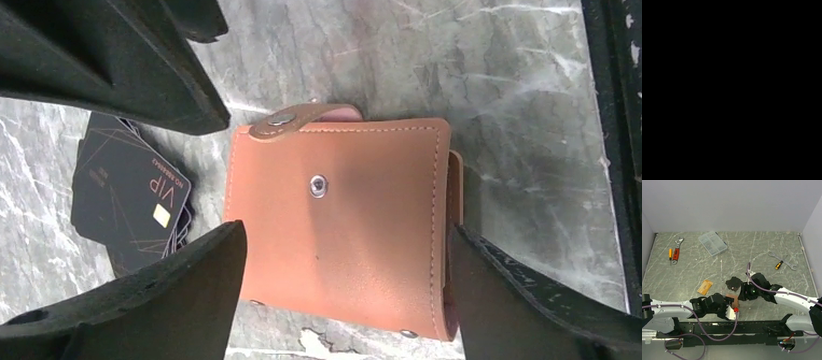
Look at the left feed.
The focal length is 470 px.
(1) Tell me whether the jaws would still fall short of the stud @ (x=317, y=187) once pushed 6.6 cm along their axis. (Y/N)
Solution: N
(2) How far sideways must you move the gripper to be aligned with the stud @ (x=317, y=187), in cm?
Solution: Should be 1.3 cm left.
